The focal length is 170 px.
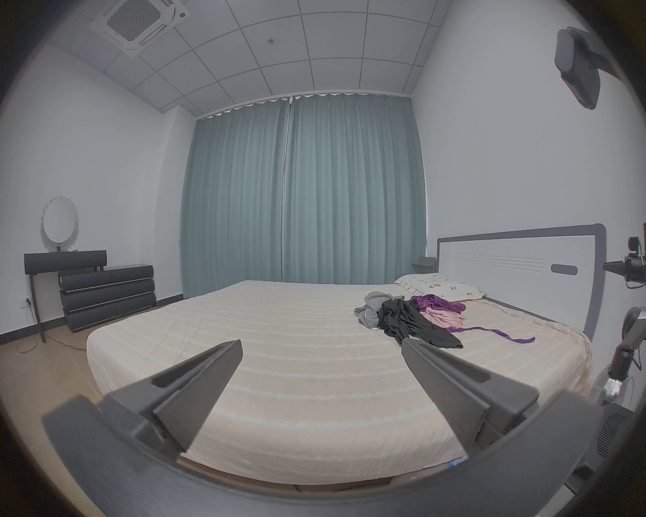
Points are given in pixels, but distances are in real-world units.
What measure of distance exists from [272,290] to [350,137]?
6.430 ft

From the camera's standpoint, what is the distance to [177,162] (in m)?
1.870

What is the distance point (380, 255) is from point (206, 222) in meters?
2.276

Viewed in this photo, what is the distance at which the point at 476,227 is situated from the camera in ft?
3.341

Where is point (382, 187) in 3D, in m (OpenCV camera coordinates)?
(0.699, -0.819, 1.873)

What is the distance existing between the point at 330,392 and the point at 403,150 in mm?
2410

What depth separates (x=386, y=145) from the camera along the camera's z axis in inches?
72.19

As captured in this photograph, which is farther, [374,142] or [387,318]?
[374,142]

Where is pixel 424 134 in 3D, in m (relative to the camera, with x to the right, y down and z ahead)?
(1.224, -1.489, 1.633)

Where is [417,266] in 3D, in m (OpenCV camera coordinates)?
(1.097, 0.088, 1.861)

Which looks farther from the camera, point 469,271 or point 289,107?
point 289,107

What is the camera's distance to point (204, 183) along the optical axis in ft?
6.678

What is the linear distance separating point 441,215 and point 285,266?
178.4 centimetres

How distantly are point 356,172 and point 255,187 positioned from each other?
1235mm

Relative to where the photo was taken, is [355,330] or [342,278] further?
[342,278]

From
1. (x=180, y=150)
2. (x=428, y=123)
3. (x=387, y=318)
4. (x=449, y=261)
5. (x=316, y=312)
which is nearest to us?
(x=387, y=318)

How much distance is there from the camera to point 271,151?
6.378 ft

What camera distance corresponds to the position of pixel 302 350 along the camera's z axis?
0.525 metres

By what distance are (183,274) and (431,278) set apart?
10.125 feet

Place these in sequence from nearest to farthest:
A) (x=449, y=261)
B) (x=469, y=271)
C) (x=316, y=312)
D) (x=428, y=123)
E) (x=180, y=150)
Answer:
(x=316, y=312) → (x=469, y=271) → (x=449, y=261) → (x=428, y=123) → (x=180, y=150)

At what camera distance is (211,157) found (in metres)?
2.011

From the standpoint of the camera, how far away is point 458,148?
3.623 ft

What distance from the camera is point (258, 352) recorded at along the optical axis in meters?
0.498
